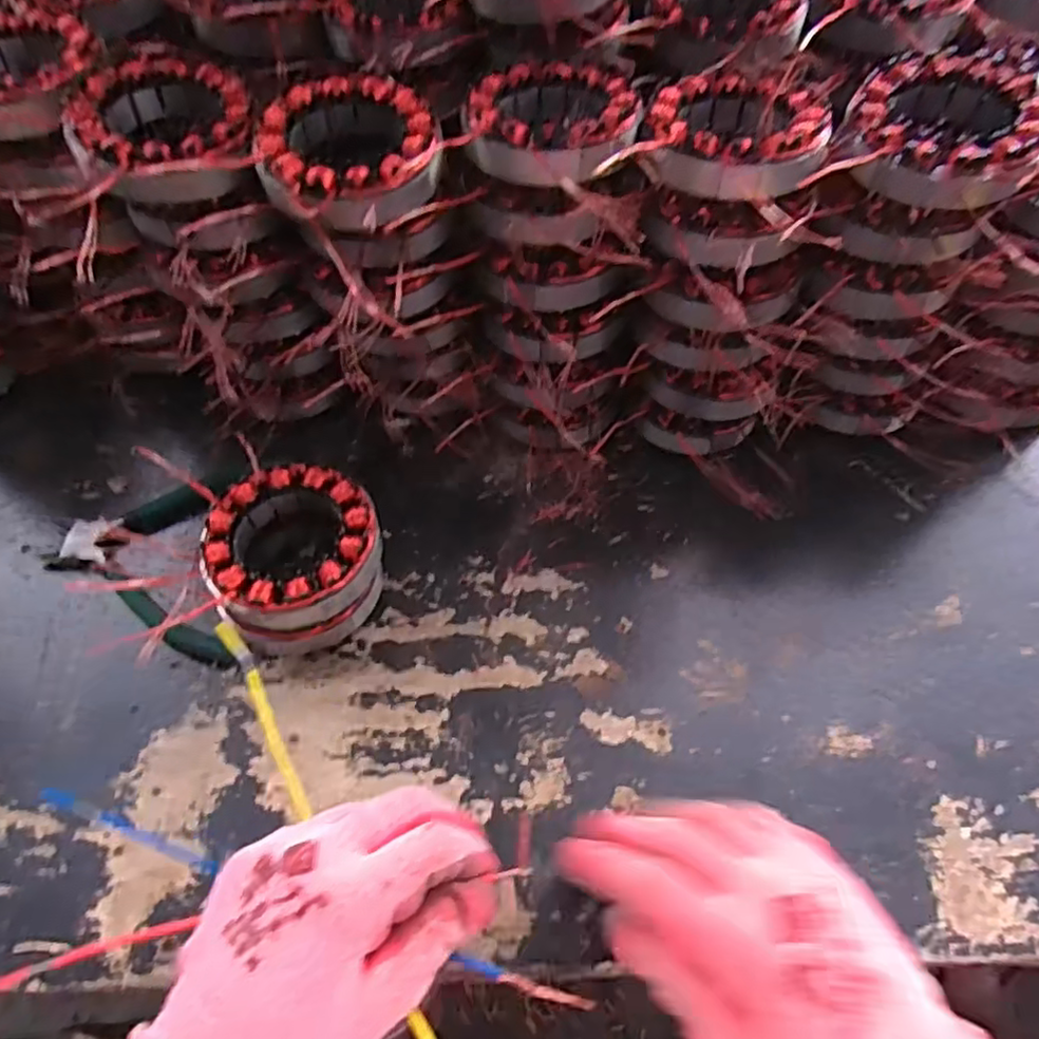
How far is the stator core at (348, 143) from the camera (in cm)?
33.3
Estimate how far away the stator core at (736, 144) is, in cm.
33.6
